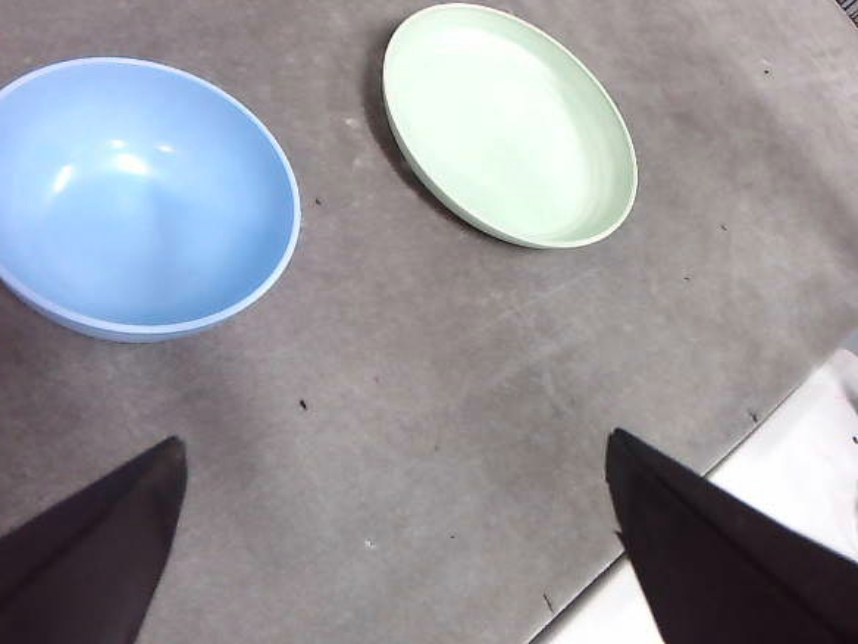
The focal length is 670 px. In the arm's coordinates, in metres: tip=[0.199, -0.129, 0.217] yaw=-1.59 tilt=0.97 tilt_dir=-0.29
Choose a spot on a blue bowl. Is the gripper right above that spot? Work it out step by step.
Blue bowl: pixel (128, 196)
Where the gripper would land: (232, 601)
Gap right in the image: about -0.076 m
Gap up in the image: about 0.175 m
Image right, in the arm's axes = (cos(yaw), sin(yaw)) = (cos(-1.59), sin(-1.59)) = (-0.019, -1.000)
Image up, in the arm's axes = (-sin(yaw), cos(yaw)) = (1.000, -0.019)
Move = gap right * image right + gap up * image up = -0.076 * (-0.019, -1.000) + 0.175 * (1.000, -0.019) = (0.176, 0.073) m
Goal = tip + move = (0.199, -0.129) + (0.176, 0.073) = (0.375, -0.056) m
Distance to move = sqrt(0.176^2 + 0.073^2) = 0.191 m
Lined up (within 0.02 m)? 0.191 >= 0.02, so no
